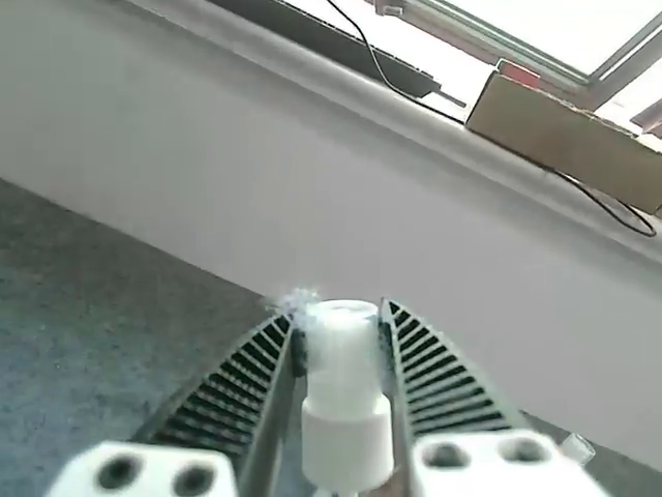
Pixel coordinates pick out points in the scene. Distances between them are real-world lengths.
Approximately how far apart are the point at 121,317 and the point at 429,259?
1.010 feet

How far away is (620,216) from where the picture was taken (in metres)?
0.352

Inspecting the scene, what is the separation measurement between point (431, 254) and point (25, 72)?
0.435 meters

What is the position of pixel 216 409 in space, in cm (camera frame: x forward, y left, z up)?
(9.3, 2.3, -3.2)

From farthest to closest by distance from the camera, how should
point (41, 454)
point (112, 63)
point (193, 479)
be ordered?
point (112, 63) > point (41, 454) > point (193, 479)

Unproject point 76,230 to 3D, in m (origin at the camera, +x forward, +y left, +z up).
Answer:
(0.506, 0.273, 0.019)

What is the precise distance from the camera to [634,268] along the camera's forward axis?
0.477 m

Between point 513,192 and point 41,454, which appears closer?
point 41,454

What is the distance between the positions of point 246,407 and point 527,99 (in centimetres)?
30.8

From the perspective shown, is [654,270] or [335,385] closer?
[335,385]

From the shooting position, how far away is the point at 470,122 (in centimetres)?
34.6

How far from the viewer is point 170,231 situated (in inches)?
19.73

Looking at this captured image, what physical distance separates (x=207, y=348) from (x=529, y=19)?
488 millimetres

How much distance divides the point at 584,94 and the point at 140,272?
1.732 feet

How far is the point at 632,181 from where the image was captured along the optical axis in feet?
1.096

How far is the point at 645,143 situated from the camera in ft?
1.064

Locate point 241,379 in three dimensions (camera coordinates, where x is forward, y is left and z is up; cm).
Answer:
(10.3, 1.9, -2.9)

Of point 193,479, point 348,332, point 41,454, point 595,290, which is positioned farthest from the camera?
point 595,290

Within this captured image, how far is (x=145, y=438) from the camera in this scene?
8.3cm

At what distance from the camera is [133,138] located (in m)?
0.464

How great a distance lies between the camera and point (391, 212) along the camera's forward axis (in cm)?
47.5

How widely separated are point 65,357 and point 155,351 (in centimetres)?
7.0
